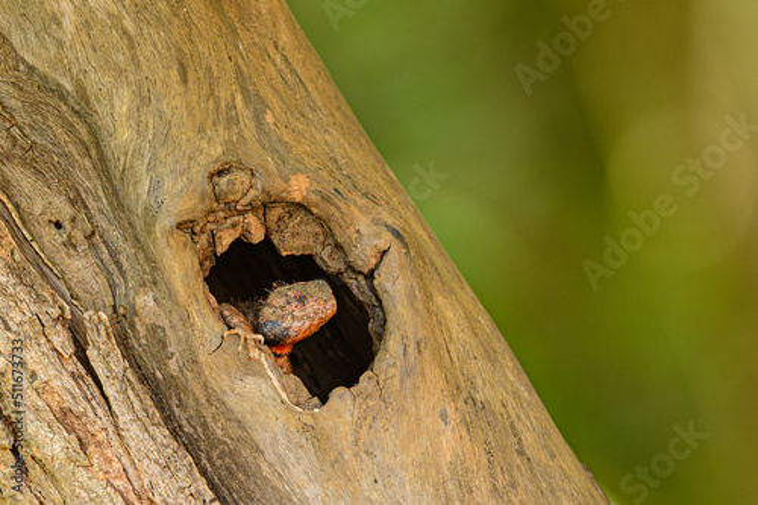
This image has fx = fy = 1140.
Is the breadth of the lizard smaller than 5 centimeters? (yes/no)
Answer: yes
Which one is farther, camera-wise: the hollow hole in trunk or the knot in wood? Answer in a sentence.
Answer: Comparing the hollow hole in trunk with the knot in wood, the object at greater depth is the hollow hole in trunk.
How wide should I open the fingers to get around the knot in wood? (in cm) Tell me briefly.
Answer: The knot in wood has a width of 1.6 centimeters.
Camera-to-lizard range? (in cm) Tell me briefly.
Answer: The lizard lies at roughly 35.2 centimeters from the camera.
